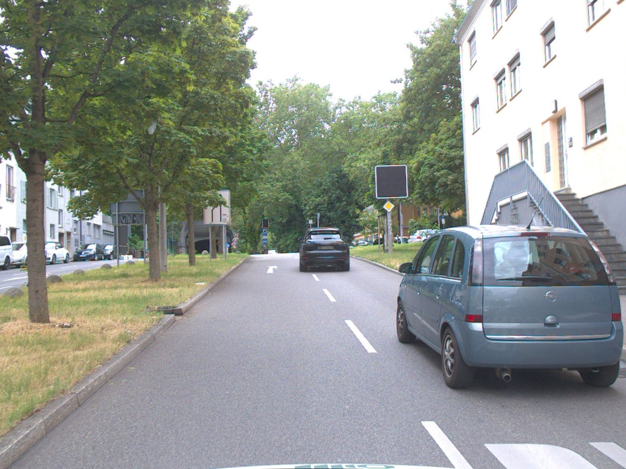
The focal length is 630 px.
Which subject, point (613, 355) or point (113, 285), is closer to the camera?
point (613, 355)

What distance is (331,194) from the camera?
6885 centimetres

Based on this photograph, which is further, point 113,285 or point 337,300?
point 113,285

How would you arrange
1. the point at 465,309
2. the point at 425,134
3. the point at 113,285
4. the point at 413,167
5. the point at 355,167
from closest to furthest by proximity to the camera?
the point at 465,309
the point at 113,285
the point at 413,167
the point at 425,134
the point at 355,167

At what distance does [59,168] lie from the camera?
18.2 metres

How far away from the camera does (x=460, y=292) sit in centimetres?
622

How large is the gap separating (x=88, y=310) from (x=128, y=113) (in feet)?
11.3

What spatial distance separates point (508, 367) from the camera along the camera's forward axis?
213 inches

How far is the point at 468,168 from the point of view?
28.9 m

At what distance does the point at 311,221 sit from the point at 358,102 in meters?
16.9

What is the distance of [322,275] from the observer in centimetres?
2255

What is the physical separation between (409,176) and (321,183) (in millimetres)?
34854

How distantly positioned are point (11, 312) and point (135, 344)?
4.01 metres

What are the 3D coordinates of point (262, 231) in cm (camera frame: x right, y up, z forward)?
(-627, 29, 7888)

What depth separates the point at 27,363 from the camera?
6845 mm

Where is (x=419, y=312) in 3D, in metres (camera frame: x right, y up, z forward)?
(1.34, -0.95, 8.01)

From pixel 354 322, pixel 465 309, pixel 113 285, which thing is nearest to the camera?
pixel 465 309

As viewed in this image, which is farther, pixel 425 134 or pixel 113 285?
pixel 425 134

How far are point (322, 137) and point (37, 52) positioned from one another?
67.6m

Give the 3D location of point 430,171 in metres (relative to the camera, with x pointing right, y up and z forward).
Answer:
(5.72, 2.92, 30.66)

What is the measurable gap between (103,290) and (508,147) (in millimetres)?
15055

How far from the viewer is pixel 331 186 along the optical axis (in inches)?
2685

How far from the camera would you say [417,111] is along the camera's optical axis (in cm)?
3725
